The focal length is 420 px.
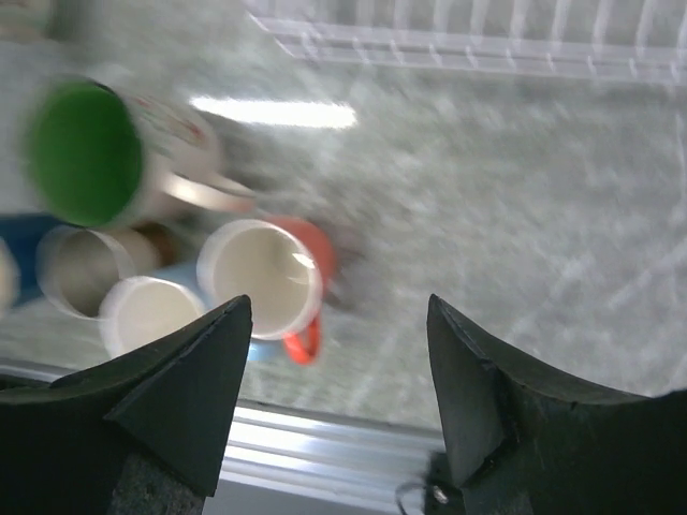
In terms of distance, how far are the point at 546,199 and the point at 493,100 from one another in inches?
3.60

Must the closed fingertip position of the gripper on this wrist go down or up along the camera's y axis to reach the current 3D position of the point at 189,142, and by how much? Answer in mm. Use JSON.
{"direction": "up", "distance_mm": 106}

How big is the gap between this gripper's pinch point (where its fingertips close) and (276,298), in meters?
0.20

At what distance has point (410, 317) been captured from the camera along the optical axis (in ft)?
1.25

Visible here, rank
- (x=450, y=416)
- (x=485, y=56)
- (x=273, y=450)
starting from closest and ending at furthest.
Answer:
(x=450, y=416)
(x=485, y=56)
(x=273, y=450)

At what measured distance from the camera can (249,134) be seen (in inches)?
14.65

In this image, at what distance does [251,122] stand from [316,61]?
0.250 ft

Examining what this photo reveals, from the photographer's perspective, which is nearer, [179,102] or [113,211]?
[113,211]

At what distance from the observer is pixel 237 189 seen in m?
0.35

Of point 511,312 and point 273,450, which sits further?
point 273,450

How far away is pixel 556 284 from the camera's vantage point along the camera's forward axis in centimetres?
35.6

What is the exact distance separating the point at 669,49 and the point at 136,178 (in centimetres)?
42.5

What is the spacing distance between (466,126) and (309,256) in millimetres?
174

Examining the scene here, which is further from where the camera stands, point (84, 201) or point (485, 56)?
point (485, 56)

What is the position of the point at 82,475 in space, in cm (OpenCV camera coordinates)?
(-4.0, 3.2, 6.1)

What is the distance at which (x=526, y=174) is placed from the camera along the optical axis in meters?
0.34

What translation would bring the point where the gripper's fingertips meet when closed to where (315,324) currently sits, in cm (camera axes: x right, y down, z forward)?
(-2.4, 3.6, 18.6)

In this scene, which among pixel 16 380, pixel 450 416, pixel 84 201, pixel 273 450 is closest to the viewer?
pixel 450 416

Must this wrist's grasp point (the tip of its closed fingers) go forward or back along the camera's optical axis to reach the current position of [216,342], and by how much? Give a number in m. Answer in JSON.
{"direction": "back", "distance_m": 0.037}

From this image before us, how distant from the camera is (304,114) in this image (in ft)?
1.19

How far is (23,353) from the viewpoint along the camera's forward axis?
46.2 cm

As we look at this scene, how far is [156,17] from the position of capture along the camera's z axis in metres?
0.36

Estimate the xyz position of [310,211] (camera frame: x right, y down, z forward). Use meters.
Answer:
(-0.037, -0.039, 0.377)

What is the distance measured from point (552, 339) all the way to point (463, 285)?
91 millimetres

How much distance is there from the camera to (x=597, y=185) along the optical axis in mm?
336

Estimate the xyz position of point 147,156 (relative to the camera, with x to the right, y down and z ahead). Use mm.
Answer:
(-135, -66, 277)

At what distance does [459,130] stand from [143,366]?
12.44 inches
